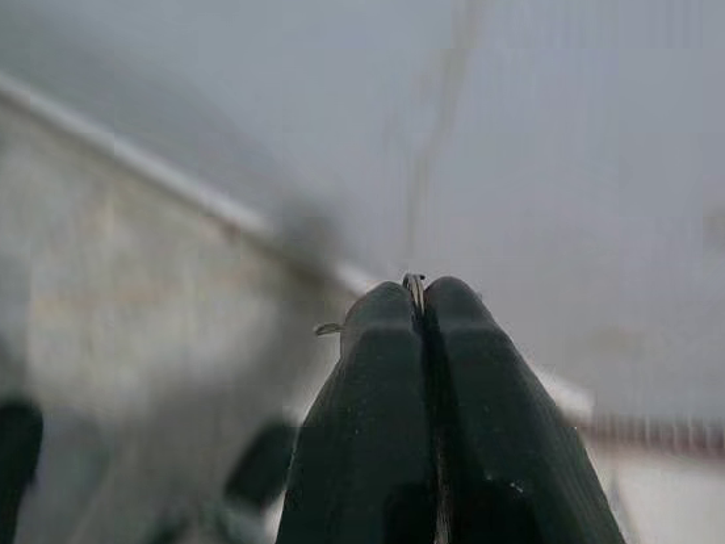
is the camera less than 100 centimetres away from the surface at (82, 247)
Yes.
is the camera less than 31 centimetres away from the surface at (16, 531)
No.
is the camera less than 20 centimetres away from the surface at (545, 405)
Yes.
is the camera less than 56 centimetres away from the surface at (435, 59)
Yes.
is the camera less than 40 centimetres away from the surface at (100, 327)
No.
